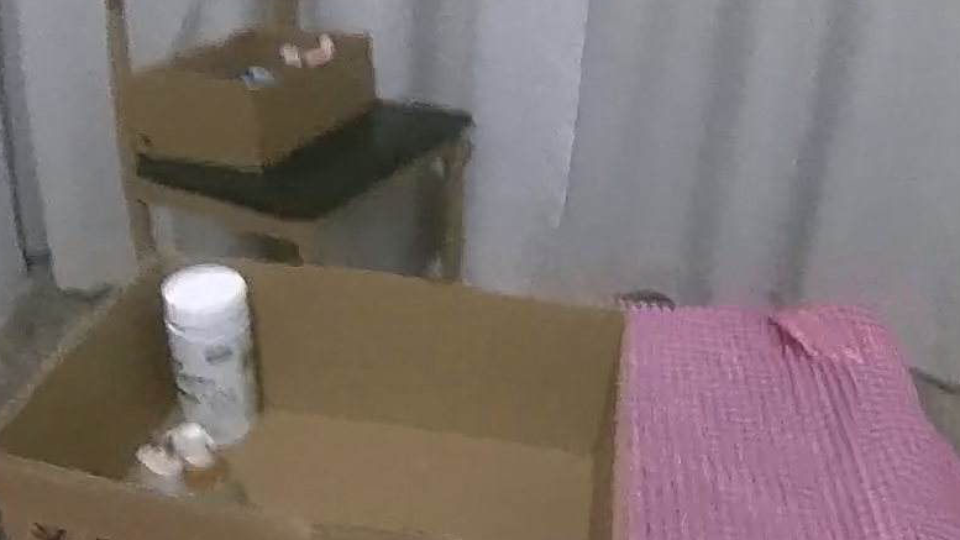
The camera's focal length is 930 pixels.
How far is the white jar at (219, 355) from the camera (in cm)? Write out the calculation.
Physical size ~ 5.2 cm
Edge pixels: (172, 361), (253, 351)
Size in pixels = sqrt((253 - 172)**2 + (361 - 351)**2) = 82 px
Distance from the camera = focal length * physical size / size in pixels = 930 * 5.2 / 82 = 59.0 cm
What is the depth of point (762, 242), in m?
1.566
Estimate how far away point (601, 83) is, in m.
1.447
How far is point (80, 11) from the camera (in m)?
1.389
